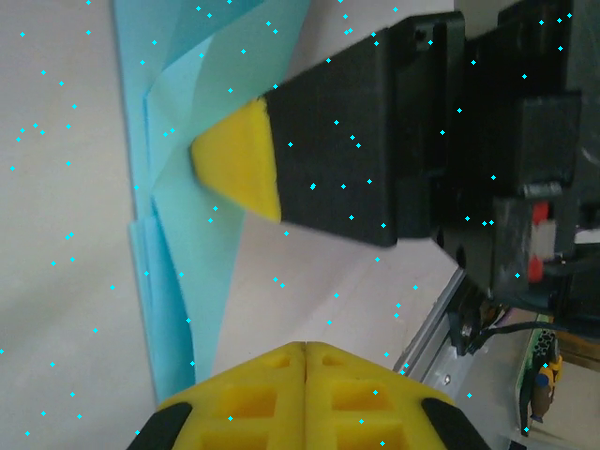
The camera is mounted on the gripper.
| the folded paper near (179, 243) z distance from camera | 12.7 cm |
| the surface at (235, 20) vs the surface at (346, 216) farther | the surface at (235, 20) |
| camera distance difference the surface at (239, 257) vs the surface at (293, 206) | 4.3 cm |
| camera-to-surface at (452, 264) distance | 32.9 cm |
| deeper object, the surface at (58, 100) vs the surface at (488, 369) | the surface at (488, 369) |
